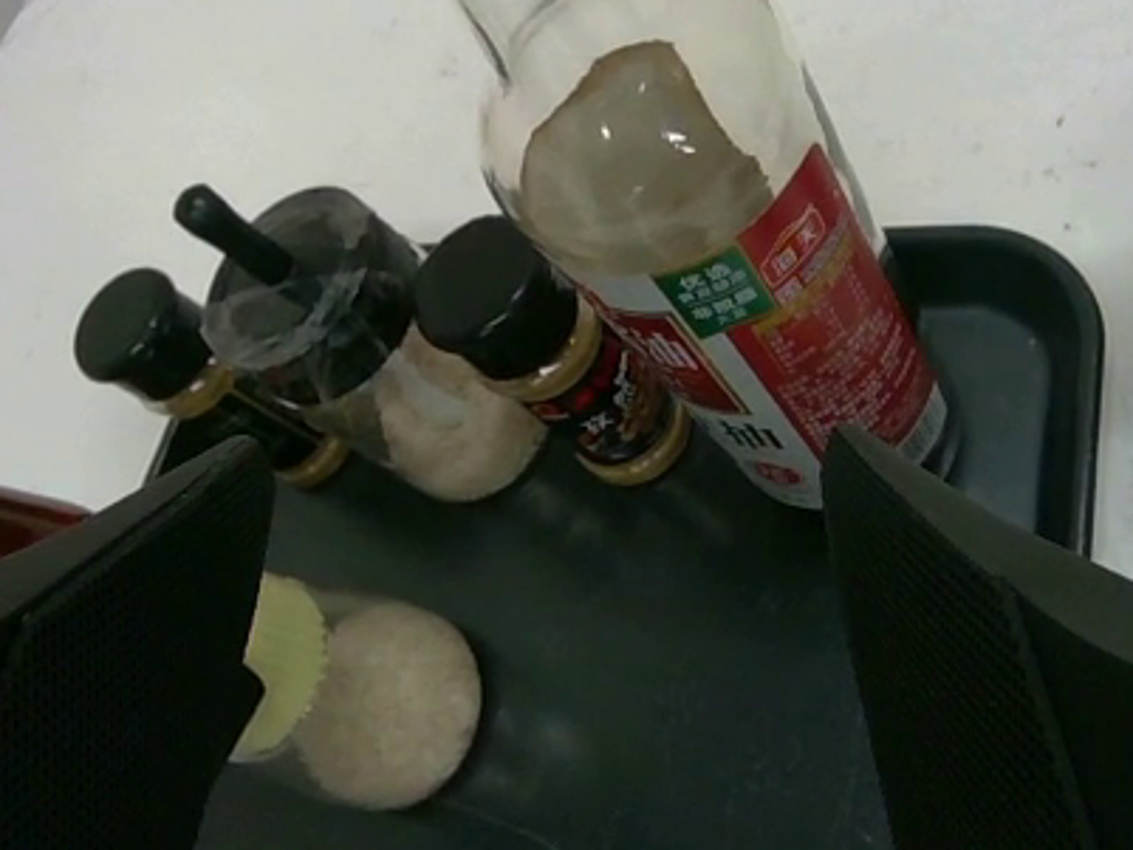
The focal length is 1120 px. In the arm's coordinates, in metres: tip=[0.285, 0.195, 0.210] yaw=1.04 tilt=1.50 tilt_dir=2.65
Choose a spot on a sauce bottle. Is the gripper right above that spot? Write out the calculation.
Sauce bottle: at (662, 148)
Where the gripper would land: (905, 759)
Error right in the image ≈ 0.014 m (measured parallel to the ground, though from here the point appears left of the landing spot)
Error up in the image ≈ 0.063 m
Image right, in the arm's axes = (cos(yaw), sin(yaw)) = (cos(1.04), sin(1.04)) = (0.506, 0.862)
Image up, in the arm's axes = (-sin(yaw), cos(yaw)) = (-0.862, 0.506)
Move = error right × image right + error up × image up = 0.014 × (0.506, 0.862) + 0.063 × (-0.862, 0.506) = (-0.047, 0.044) m
Target = tip + move = (0.285, 0.195) + (-0.047, 0.044) = (0.238, 0.239) m
Distance to move = √((-0.047)² + 0.044²) = 0.064 m
Lined up (within 0.02 m)? 0.064 ≥ 0.02, so no
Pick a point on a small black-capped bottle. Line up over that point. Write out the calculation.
Small black-capped bottle: at (493, 300)
Where the gripper would land: (905, 759)
Error right in the image ≈ -0.062 m
Error up in the image ≈ 0.097 m
Image right, in the arm's axes = (cos(yaw), sin(yaw)) = (cos(1.04), sin(1.04)) = (0.506, 0.862)
Image up, in the arm's axes = (-sin(yaw), cos(yaw)) = (-0.862, 0.506)
Move = error right × image right + error up × image up = -0.062 × (0.506, 0.862) + 0.097 × (-0.862, 0.506) = (-0.115, -0.004) m
Target = tip + move = (0.285, 0.195) + (-0.115, -0.004) = (0.170, 0.191) m
Distance to move = √((-0.115)² + (-0.004)²) = 0.115 m
Lined up already (within 0.02 m)? 0.115 ≥ 0.02, so no
